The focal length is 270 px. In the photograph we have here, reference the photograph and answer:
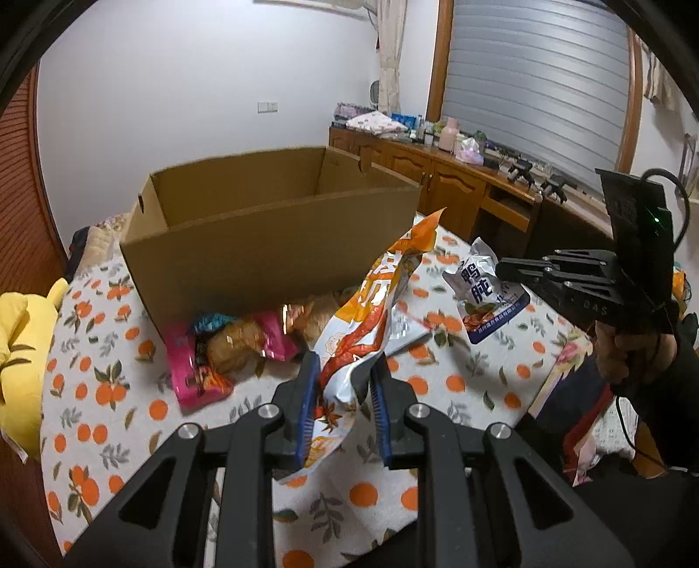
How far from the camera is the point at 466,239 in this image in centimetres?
142.7

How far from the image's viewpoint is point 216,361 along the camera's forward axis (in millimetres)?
200

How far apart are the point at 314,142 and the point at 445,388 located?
2412 mm

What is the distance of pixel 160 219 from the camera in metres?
0.308

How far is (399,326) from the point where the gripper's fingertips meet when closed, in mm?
143

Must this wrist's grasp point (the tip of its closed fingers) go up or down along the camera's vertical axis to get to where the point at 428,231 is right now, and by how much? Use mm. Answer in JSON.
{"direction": "up", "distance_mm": 67}

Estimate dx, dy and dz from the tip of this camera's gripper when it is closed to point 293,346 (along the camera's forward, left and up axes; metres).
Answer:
(0.091, 0.046, -0.012)

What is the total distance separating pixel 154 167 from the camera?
1.453 metres

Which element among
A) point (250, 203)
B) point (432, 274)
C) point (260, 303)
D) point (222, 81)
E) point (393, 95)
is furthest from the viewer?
point (393, 95)

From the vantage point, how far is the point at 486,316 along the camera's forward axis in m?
0.220

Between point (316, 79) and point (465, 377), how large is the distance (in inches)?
95.09

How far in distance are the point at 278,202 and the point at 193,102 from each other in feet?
5.882

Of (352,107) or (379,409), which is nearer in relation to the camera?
(379,409)

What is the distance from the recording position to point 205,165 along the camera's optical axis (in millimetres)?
336

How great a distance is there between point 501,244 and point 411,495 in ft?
5.390

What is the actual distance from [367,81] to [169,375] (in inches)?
106.69

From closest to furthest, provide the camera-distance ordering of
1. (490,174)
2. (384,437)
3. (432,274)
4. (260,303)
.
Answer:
1. (384,437)
2. (260,303)
3. (432,274)
4. (490,174)

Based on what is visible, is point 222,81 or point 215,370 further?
point 222,81

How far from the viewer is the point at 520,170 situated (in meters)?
1.108

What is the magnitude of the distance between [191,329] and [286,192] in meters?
0.311

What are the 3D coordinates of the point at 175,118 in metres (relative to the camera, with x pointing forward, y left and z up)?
(1.328, 1.235, 1.234)

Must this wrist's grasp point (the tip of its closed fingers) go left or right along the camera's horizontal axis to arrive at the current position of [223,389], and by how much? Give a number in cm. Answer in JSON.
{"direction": "left", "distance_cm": 10.3}

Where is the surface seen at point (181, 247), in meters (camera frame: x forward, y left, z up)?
(0.176, 0.128, 0.033)

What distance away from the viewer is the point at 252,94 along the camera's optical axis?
156.2 centimetres

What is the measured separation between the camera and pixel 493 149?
141.7 centimetres

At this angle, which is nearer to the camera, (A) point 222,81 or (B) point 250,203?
(B) point 250,203

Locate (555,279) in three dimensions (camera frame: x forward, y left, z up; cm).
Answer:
(16.4, -16.2, 0.8)
